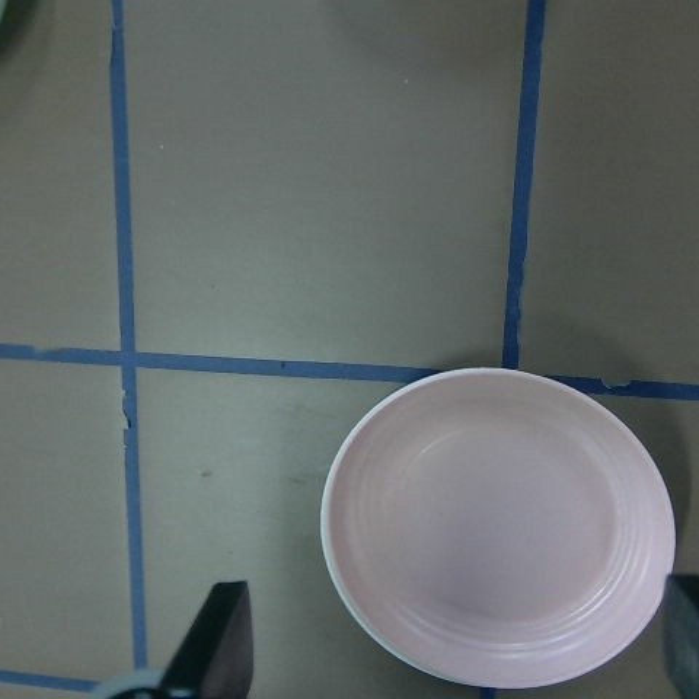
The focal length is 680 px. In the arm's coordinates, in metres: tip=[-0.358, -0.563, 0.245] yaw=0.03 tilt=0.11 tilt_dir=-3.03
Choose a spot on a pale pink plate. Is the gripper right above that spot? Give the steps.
Pale pink plate: pixel (498, 523)
Spot straight below the gripper: (467, 398)
Gap right in the picture ≈ 0.019 m
Gap up in the picture ≈ -0.084 m
Picture right, in the arm's axes = (cos(yaw), sin(yaw)) = (cos(0.03), sin(0.03)) = (1.000, 0.030)
Picture up, in the arm's axes = (-sin(yaw), cos(yaw)) = (-0.030, 1.000)
Move = gap right * picture right + gap up * picture up = 0.019 * (1.000, 0.030) + (-0.084) * (-0.030, 1.000) = (0.022, -0.083) m
Goal = tip + move = (-0.358, -0.563) + (0.022, -0.083) = (-0.336, -0.646) m
Distance to move = sqrt(0.022^2 + (-0.083)^2) = 0.086 m
Lined up (within 0.02 m)? 0.086 >= 0.02, so no
